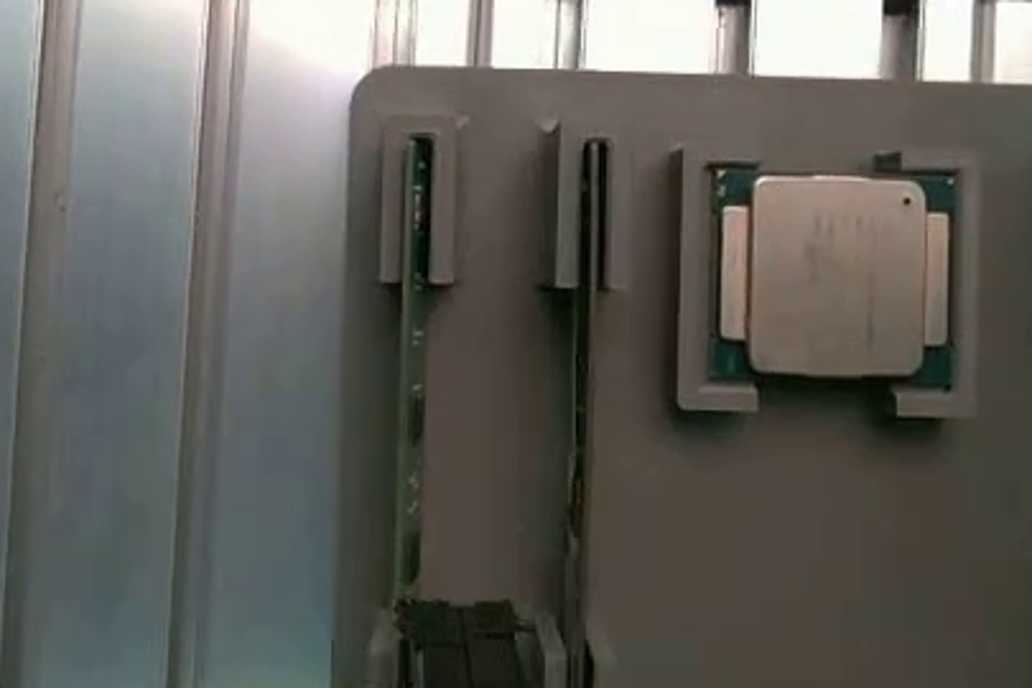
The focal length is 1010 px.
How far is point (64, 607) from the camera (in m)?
0.234
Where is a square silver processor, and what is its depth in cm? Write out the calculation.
Position in the image: (839, 243)
Opposite edges: (834, 376), (839, 178)
Size in the image = √((839 - 834)² + (376 - 178)²) = 198 px
Real size ≈ 4.2 cm
Depth = focal length × real size / size in the image = 1010 × 4.2 / 198 = 21.4 cm
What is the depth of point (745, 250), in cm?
21.5
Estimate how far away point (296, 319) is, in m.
0.235
